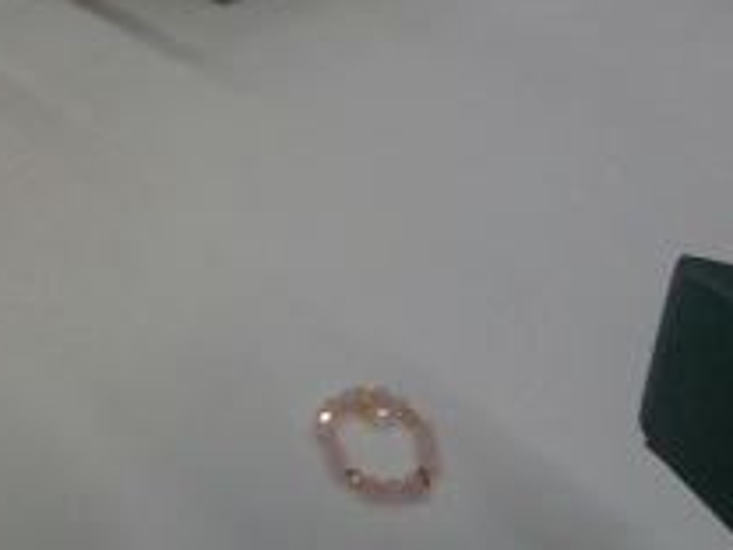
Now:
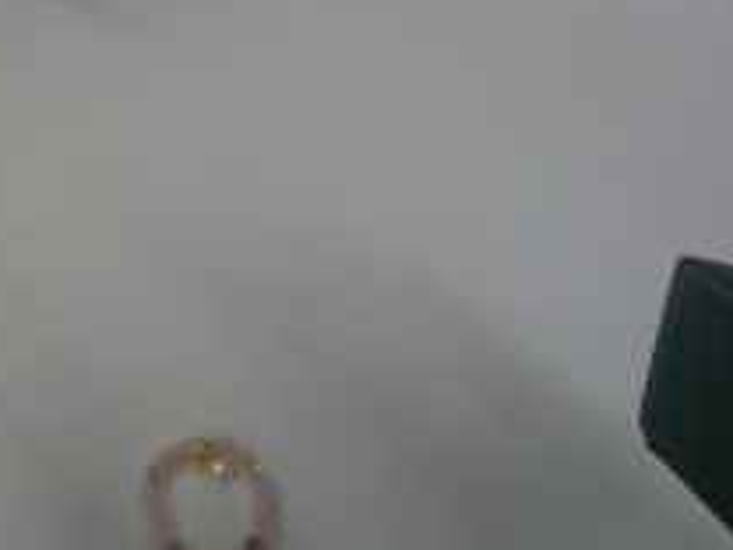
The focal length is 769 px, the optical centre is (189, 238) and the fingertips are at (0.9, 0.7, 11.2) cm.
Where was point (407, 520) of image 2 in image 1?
[554, 458]
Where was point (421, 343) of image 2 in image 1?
[543, 323]
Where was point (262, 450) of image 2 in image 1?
[414, 401]
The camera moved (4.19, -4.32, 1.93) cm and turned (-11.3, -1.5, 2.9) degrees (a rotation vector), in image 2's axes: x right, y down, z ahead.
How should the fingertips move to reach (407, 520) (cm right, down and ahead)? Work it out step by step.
In image 1: (554, 458)
Lens distortion: small
Corrected for the turn = (554, 458) rotated by (11.3, 1.5, -2.9) degrees = (573, 284)
Disparity in y = 284 - 520 = -236 px
Pixels from centre = 284 - 238 = 46 px
Depth = (focal length * move down - pixels from centre * move ahead) / disparity = (769 * (-4.32) - 46 * 1.93) / (-236) = (-3322.08 - 88.78) / (-236) = -3410.86 / (-236) = 14.5 cm
Right of the camera = (x - centre x) * depth / focal length = (407 - 189) * 14.5 / 769 = 4.1 cm
Down from the camera = (y - centre y) * depth / focal length = (520 - 238) * 14.5 / 769 = 5.3 cm
From the fingertips = (right, down, depth) - fingertips = (4.1, 5.3, 14.5) - (0.9, 0.7, 11.2) = (3.2, 4.6, 3.3) cm
Between the fingers? no
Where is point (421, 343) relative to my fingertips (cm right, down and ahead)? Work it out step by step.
In image 1: (543, 323)
Lens distortion: small
Corrected for the turn = (543, 323) rotated by (11.3, 1.5, -2.9) degrees = (568, 152)
Disparity in y = 152 - 343 = -191 px
Pixels from centre = 152 - 238 = -86 px
Depth = (focal length * move down - pixels from centre * move ahead) / disparity = (769 * (-4.32) - (-86) * 1.93) / (-191) = (-3322.08 - (-165.98)) / (-191) = -3156.1 / (-191) = 16.5 cm
Right of the camera = (x - centre x) * depth / focal length = (421 - 189) * 16.5 / 769 = 5.0 cm
Down from the camera = (y - centre y) * depth / focal length = (343 - 238) * 16.5 / 769 = 2.3 cm
From the fingertips = (right, down, depth) - fingertips = (5.0, 2.3, 16.5) - (0.9, 0.7, 11.2) = (4.1, 1.6, 5.3) cm
Between the fingers? no
